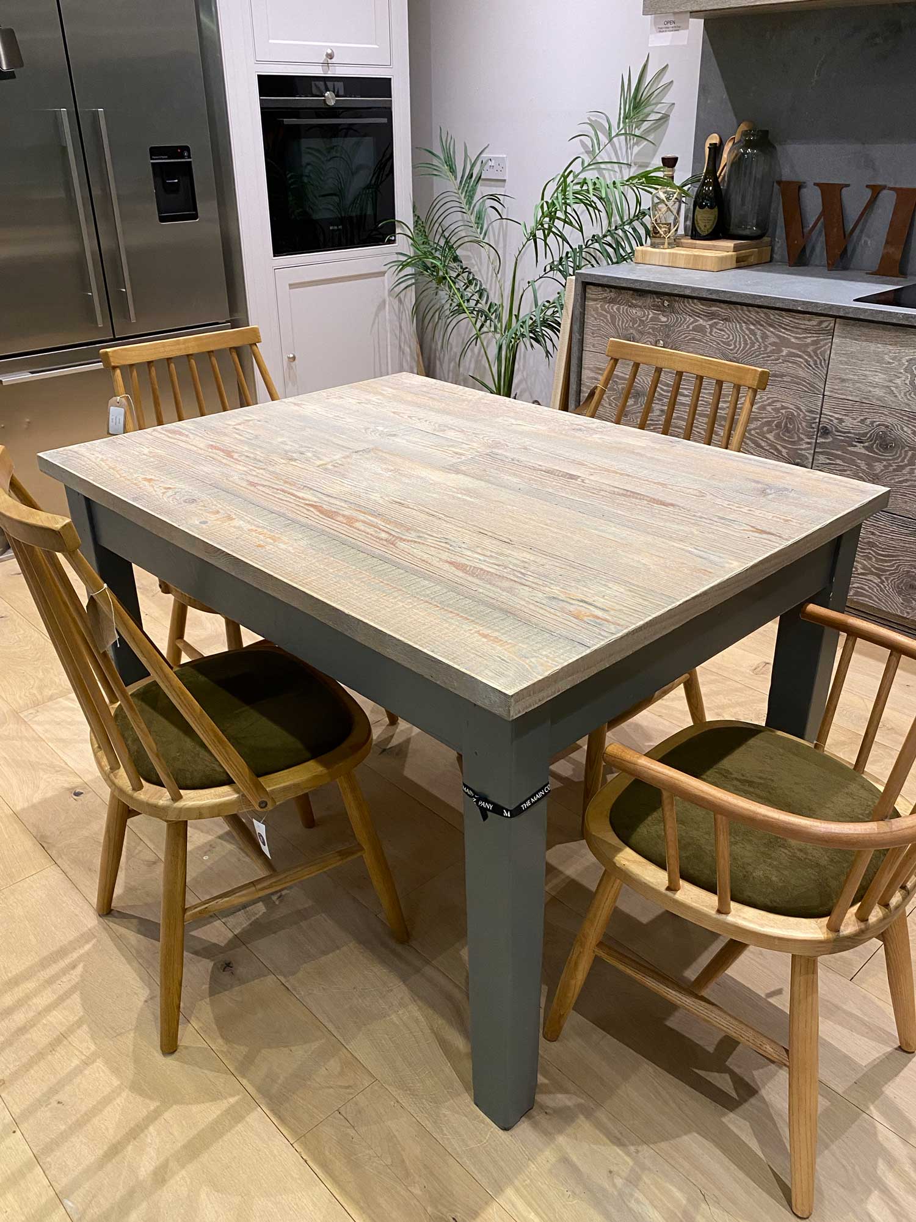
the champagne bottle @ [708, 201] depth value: 13.2 feet
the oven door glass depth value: 14.8 feet
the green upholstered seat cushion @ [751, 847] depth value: 7.3 feet
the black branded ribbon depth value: 6.9 feet
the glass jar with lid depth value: 13.0 feet
